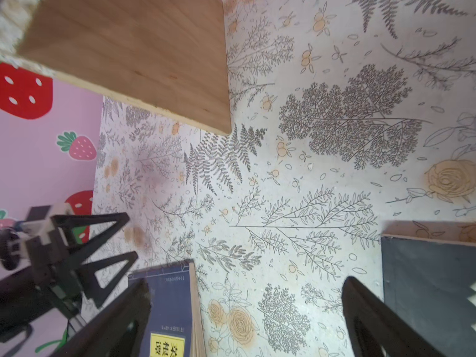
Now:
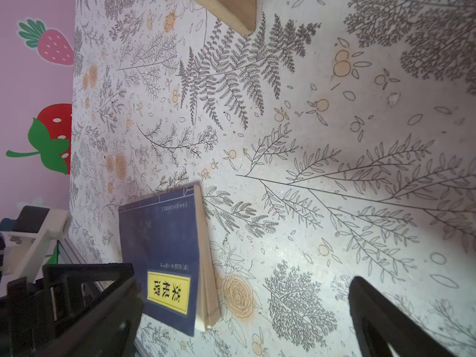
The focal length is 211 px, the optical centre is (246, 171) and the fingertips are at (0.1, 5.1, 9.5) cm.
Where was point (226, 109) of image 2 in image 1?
[218, 181]
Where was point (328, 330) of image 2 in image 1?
[306, 331]
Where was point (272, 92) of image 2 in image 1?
[245, 168]
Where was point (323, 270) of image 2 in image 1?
[295, 284]
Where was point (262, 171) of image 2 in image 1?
[246, 220]
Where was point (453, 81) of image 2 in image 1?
[335, 155]
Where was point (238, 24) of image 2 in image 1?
[218, 131]
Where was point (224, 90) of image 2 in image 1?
[216, 169]
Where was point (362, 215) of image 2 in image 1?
[309, 238]
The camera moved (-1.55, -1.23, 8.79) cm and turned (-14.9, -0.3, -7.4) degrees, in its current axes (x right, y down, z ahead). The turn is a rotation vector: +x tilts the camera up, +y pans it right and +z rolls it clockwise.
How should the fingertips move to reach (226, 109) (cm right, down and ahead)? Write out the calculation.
In image 1: (218, 181)
Lens distortion: small, but non-square pixels can throw off triangulation
Depth ≈ 20.2 cm
Right of the camera ≈ -1.9 cm
Down from the camera ≈ -5.6 cm
From the fingertips = (right, down, depth) − fingertips = (-1.9, -5.6, 20.2) − (0.1, 5.1, 9.5) = (-2.0, -10.7, 10.7) cm
If I closed now, would that point be between the fingertips? no
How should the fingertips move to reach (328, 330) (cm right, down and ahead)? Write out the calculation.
In image 1: (306, 331)
Lens distortion: small
With the camera's turn undone = (306, 331) rotated by (14.9, 0.3, 7.4) degrees = (284, 263)
Disparity in y = 263 − 330 = -67 px
Pixels from centre = 263 − 171 = 92 px
Depth = (focal length × move down − pixels from centre × move ahead) / disparity = (211 × (-1.23) − 92 × 8.79) / (-67) = (-259.53 − 808.68) / (-67) = -1068.21 / (-67) = 15.9 cm
Right of the camera ≈ 6.3 cm
Down from the camera ≈ 11.2 cm
From the fingertips = (right, down, depth) − fingertips = (6.3, 11.2, 15.9) − (0.1, 5.1, 9.5) = (6.2, 6.1, 6.4) cm
If I closed now, would that point be between the fingertips? no
